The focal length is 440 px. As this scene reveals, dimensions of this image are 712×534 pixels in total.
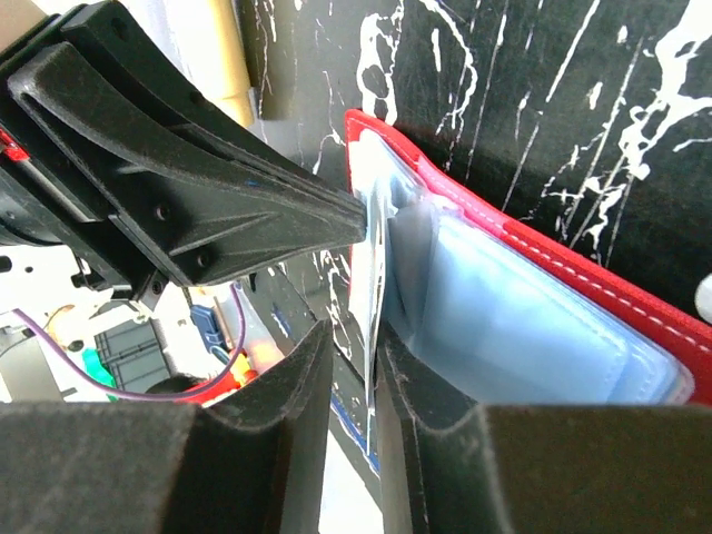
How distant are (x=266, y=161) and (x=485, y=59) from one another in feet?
0.282

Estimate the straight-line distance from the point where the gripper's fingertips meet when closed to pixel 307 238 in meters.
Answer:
0.050

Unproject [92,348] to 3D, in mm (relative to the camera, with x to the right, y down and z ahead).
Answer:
(-1614, 473, 2645)

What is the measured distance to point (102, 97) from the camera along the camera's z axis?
5.26 inches

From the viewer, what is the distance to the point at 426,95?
5.43 inches

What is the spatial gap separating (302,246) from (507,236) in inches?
3.75

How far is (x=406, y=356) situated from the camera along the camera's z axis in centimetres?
10.6

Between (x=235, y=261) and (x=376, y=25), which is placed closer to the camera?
(x=376, y=25)

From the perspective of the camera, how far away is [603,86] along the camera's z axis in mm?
91

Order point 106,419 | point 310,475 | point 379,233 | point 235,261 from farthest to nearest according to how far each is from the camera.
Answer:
point 235,261 → point 379,233 → point 310,475 → point 106,419

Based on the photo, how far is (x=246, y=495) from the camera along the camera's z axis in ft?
0.165

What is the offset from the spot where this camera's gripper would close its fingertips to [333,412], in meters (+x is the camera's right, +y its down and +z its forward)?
(-0.018, 0.098, 0.216)

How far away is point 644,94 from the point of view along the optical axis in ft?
0.278

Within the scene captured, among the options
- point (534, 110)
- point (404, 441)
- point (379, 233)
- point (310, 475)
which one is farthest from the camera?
point (379, 233)

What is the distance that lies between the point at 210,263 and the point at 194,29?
0.137 meters

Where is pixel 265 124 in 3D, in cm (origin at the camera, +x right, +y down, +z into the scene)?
(-5.7, -9.2, 27.1)

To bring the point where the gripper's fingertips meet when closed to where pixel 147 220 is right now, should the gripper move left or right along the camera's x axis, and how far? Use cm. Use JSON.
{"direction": "left", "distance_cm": 7.7}

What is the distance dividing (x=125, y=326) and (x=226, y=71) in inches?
115.41

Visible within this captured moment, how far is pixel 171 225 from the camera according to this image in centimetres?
17.4

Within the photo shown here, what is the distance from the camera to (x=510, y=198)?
4.86 inches

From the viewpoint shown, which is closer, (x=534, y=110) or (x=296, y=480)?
(x=296, y=480)

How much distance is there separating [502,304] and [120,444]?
0.318 feet

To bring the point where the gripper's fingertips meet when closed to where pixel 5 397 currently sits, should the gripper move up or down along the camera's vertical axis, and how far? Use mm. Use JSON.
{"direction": "down", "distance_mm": 236}

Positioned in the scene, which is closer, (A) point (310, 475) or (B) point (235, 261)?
(A) point (310, 475)

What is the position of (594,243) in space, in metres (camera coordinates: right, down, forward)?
(0.058, -0.007, 0.105)

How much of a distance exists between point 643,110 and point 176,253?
159 millimetres

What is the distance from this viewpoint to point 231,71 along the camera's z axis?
248mm
